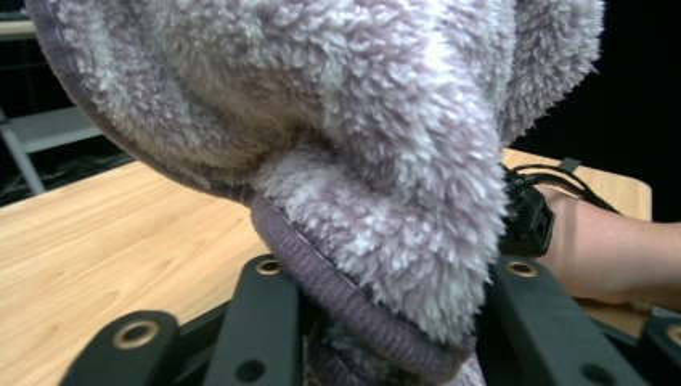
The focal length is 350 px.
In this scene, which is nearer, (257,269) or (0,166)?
(257,269)

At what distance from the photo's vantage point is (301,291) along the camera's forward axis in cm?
6.9

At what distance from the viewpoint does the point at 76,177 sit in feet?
5.584

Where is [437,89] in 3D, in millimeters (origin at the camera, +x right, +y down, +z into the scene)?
(17, -18, 61)

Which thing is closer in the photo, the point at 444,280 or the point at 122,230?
the point at 444,280

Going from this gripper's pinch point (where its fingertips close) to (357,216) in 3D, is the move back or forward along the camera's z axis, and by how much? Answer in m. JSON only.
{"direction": "back", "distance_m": 0.047}

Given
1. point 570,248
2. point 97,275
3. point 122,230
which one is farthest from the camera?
point 122,230

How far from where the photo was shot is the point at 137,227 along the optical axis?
0.369 m

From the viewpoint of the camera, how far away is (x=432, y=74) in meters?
0.061

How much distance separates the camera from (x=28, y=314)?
27.2 centimetres

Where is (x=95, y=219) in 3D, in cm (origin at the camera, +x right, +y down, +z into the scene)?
(-26.9, 2.8, 38.0)

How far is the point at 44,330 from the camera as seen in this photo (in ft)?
0.852

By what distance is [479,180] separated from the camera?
62 mm

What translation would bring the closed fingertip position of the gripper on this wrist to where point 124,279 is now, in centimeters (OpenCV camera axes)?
(-20.0, 6.8, 19.1)

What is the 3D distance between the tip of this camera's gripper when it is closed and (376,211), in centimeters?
4.8

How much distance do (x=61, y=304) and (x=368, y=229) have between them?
327mm

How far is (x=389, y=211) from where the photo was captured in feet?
0.216

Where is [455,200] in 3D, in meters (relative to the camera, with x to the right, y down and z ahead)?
(0.020, 0.001, 0.062)

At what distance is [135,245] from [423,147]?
36.1cm

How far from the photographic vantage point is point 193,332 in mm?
66

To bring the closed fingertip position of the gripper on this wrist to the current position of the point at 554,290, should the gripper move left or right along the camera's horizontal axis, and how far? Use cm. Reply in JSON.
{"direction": "right", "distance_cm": 3.1}

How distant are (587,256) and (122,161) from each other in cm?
209.2

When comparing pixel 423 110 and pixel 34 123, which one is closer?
pixel 423 110

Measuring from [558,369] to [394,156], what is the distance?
1.59 inches

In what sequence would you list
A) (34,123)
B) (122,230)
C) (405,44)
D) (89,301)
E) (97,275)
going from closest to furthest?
(405,44), (89,301), (97,275), (122,230), (34,123)

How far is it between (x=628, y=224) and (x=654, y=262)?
29 millimetres
